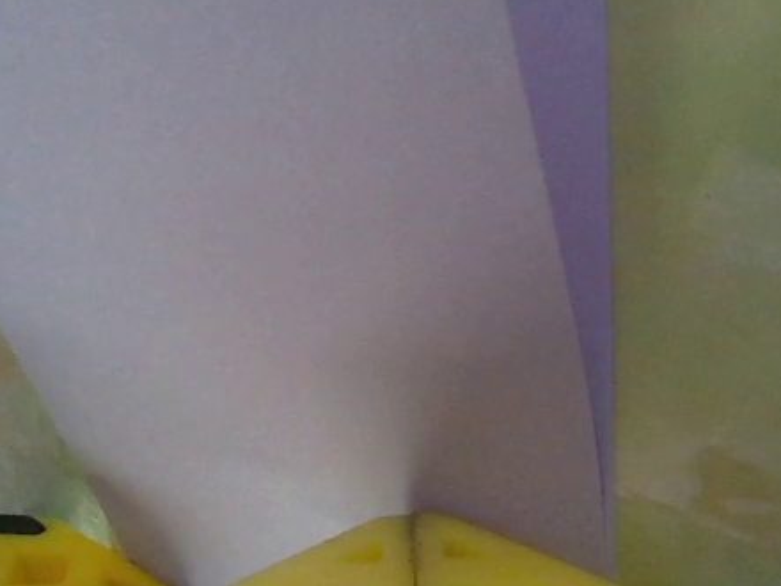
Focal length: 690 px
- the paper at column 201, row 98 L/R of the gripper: left
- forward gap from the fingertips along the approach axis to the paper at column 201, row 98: 2.6 cm
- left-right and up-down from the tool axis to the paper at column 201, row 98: left by 2.9 cm, then up by 5.5 cm
